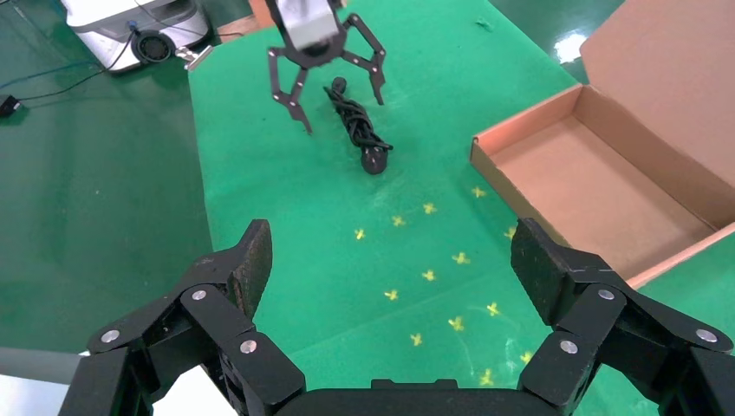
Question: Looking at this photo, is the spot at [261, 203] or the spot at [137, 128] farther from where the picture was taken?
Answer: the spot at [137, 128]

Question: Depth estimate for the spot at [416, 300], please. (in millimeters)
Answer: 413 millimeters

Question: Estimate the camera's range to the spot at [391, 225]. (in millimeters)
Answer: 467 millimeters

